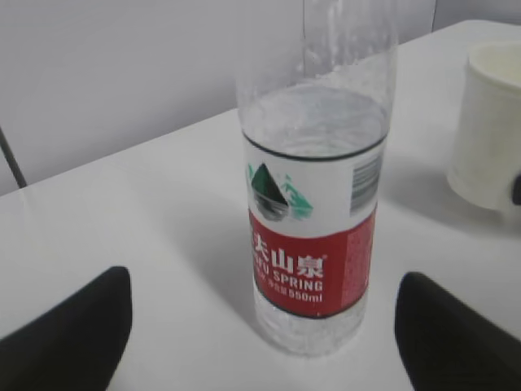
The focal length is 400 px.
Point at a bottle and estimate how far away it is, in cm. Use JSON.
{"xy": [317, 67], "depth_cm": 48.3}
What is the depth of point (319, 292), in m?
0.180
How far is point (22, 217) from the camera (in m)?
0.325
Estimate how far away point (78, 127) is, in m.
0.396
